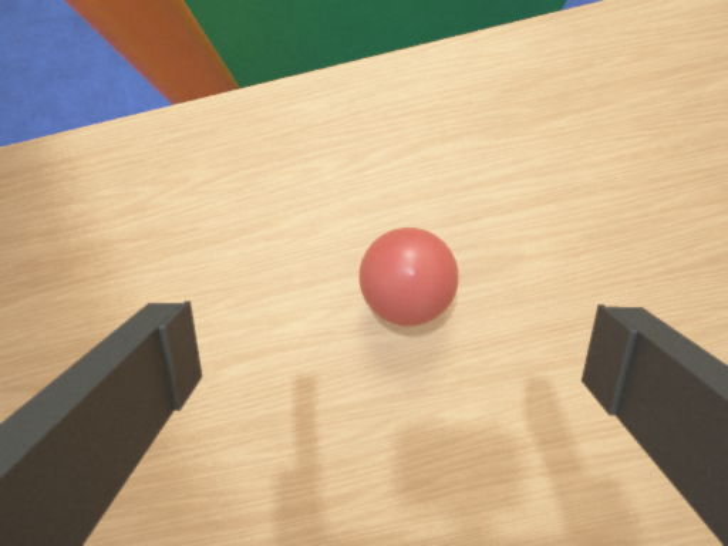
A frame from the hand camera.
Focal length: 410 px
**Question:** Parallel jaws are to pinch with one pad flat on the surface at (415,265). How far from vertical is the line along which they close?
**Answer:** 9 deg

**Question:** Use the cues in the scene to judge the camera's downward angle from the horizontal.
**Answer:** 84 deg

